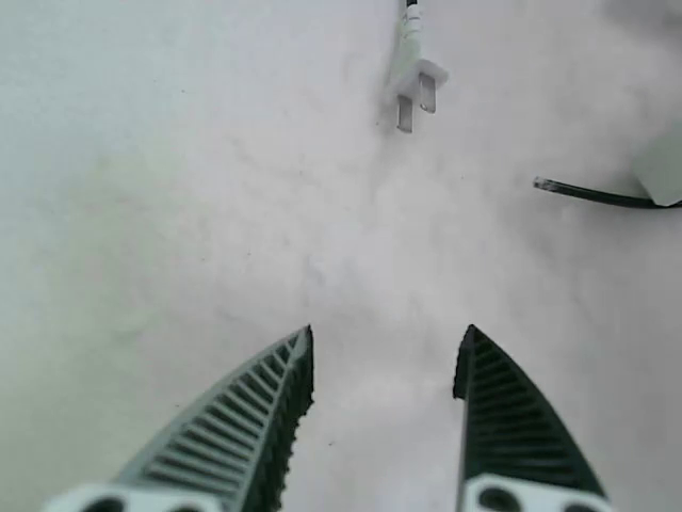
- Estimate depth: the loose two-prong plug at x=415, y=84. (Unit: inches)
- About 6.6 in
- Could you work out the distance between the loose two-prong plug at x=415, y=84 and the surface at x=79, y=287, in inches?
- About 5.8 in
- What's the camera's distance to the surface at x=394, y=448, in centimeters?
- About 15.8 cm
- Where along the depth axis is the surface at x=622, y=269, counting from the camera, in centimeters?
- About 15.2 cm
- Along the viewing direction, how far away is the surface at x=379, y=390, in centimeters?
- About 16.1 cm
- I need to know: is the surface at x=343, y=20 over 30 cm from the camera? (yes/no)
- No
